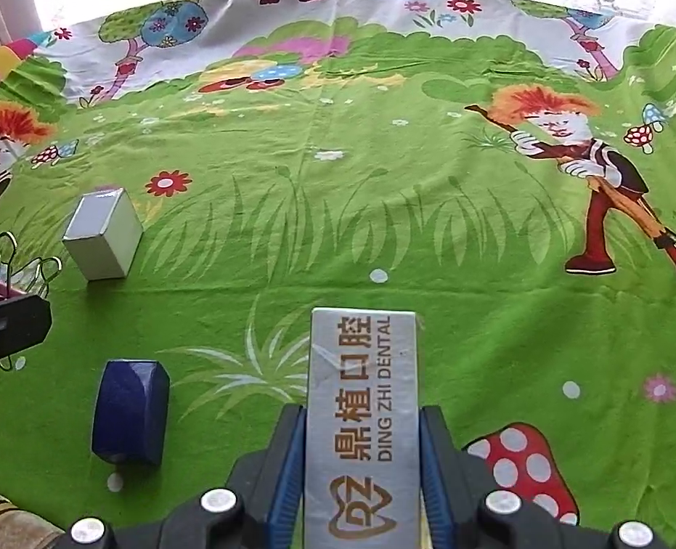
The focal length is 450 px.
Tell me how far it is between the silver carton at pixel (363, 451) and point (666, 143). If something is missing from the image, reply none.
Close to 15.2 inches.
which of point (70, 466) and point (182, 70) does the camera see from farther away
Point (182, 70), I'd say.
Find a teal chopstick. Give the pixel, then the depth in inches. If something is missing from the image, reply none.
none
